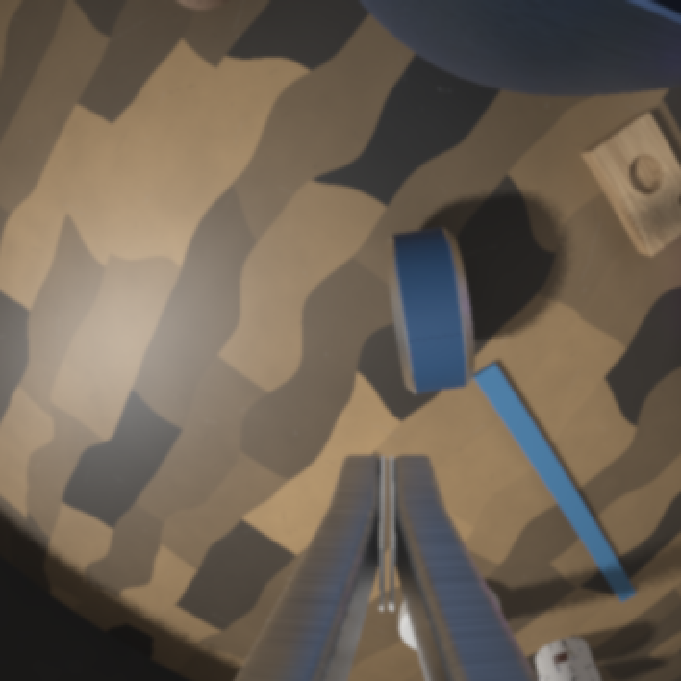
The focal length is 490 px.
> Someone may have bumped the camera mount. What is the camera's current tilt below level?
71°
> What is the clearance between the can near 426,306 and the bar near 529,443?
2.9 centimetres
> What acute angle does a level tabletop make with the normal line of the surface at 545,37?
1°
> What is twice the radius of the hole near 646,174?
2.4 centimetres
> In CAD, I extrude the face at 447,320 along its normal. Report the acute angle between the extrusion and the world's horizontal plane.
82°
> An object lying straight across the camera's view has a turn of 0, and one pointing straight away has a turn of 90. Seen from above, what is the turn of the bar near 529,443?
53°
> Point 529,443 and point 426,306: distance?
16.1 centimetres
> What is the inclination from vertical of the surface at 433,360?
71°
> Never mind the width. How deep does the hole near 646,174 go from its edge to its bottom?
1.2 centimetres
